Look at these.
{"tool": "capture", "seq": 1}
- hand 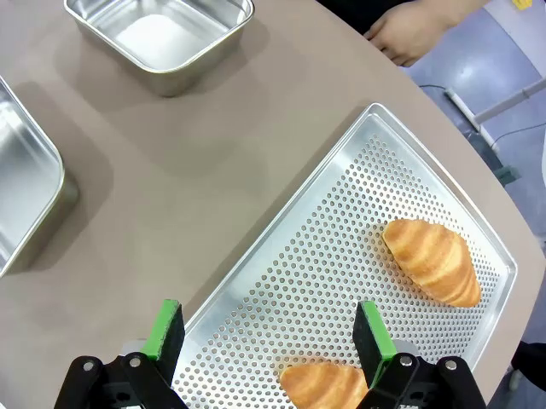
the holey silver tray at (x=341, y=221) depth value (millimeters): 286
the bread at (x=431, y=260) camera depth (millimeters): 255
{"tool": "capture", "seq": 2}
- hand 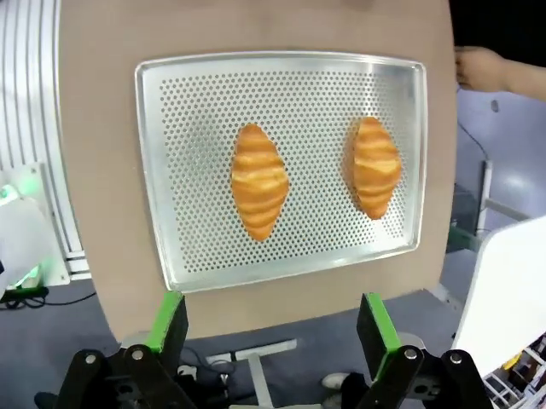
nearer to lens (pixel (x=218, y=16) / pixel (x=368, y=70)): pixel (x=218, y=16)
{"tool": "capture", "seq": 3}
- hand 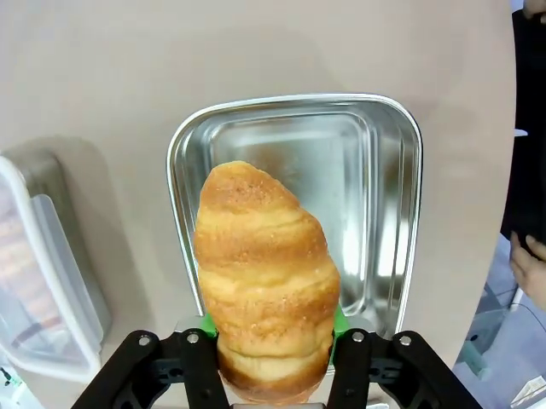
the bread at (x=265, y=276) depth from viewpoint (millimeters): 93
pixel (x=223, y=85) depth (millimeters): 179
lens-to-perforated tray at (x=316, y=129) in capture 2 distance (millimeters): 398
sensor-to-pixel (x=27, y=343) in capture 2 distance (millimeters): 1337
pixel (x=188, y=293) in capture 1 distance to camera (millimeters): 248
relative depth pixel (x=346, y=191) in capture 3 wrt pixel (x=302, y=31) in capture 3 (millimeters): 38
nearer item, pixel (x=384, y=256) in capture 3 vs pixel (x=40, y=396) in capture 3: pixel (x=384, y=256) in capture 3
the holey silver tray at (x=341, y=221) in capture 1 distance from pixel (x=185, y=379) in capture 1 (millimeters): 203
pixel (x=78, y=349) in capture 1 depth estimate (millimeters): 218
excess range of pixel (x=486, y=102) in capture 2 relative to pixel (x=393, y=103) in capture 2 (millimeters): 1064
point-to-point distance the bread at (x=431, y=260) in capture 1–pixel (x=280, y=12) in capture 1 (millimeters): 317
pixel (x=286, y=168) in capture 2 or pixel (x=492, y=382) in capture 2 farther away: pixel (x=492, y=382) in capture 2
